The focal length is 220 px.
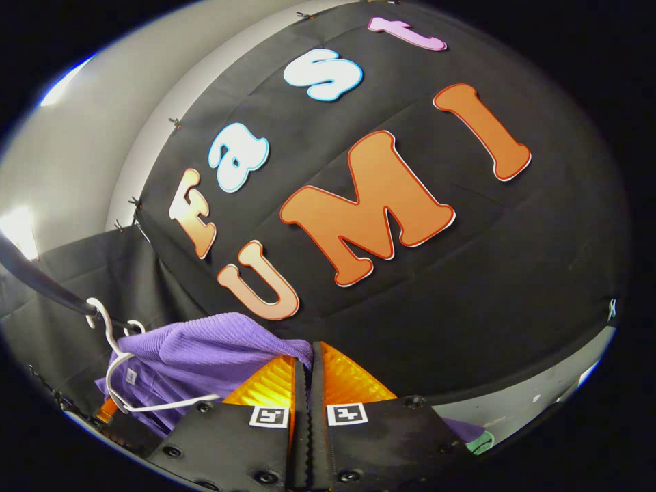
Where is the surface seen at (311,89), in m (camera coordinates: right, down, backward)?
(-0.031, -0.534, -0.502)

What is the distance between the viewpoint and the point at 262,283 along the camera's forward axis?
2.459 ft

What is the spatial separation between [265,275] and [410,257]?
46.8 centimetres

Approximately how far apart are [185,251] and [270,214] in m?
0.517

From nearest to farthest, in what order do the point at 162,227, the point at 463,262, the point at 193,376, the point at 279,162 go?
the point at 193,376 → the point at 463,262 → the point at 279,162 → the point at 162,227

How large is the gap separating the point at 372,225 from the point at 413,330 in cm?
41.6

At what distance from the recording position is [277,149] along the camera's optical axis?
59.5 cm

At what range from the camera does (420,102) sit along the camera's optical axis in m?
0.409

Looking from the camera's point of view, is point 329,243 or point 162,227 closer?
point 329,243

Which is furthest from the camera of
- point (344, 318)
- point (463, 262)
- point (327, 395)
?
point (344, 318)

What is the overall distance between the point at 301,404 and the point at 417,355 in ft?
2.586

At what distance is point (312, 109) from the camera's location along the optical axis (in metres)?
0.525

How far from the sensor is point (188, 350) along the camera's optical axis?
0.118 meters

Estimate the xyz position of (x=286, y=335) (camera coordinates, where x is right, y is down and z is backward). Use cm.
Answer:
(-16.2, 41.4, -81.8)

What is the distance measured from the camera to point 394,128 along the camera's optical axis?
1.517 ft

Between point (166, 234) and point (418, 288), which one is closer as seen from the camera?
point (418, 288)

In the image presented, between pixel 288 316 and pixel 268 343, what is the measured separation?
69.3 cm

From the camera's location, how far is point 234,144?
64.1 centimetres

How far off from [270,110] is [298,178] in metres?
0.306

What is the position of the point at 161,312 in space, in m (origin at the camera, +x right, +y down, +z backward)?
(-0.707, 0.326, -0.704)

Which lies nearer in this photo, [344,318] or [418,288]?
[418,288]

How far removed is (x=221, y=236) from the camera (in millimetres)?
736

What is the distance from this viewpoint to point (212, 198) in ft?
2.334
